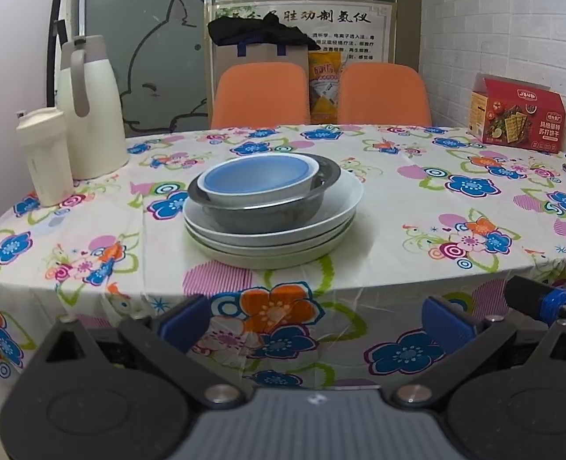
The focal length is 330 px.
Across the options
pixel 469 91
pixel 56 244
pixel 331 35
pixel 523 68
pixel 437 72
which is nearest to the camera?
pixel 56 244

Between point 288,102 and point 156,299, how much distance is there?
0.990m

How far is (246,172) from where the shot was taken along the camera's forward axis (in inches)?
13.72

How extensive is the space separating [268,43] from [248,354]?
1356mm

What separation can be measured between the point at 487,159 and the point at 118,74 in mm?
1816

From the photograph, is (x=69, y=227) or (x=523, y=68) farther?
(x=523, y=68)

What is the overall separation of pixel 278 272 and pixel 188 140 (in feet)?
1.706

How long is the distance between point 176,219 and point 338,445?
36.0 cm

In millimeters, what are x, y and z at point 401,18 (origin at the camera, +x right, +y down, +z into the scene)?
(567, -1070, 1325)

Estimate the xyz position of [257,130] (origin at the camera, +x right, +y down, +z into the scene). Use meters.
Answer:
(-0.060, -0.225, 0.724)

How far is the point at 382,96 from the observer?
1.118 metres

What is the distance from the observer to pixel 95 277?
281mm

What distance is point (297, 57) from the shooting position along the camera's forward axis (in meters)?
1.316

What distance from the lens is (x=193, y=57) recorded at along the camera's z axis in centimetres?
150.2

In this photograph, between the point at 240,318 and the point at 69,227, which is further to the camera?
the point at 69,227

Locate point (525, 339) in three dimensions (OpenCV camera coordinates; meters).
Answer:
(0.069, 0.033, 0.073)

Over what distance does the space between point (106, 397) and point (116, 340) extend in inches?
1.31

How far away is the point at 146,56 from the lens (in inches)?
58.59

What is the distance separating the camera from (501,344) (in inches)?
2.74

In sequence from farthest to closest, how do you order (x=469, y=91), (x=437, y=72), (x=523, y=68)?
(x=437, y=72) > (x=469, y=91) > (x=523, y=68)

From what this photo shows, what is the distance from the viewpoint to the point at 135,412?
5.2 centimetres

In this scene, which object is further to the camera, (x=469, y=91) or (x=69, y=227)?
(x=469, y=91)

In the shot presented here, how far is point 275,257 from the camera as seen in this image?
27.0cm
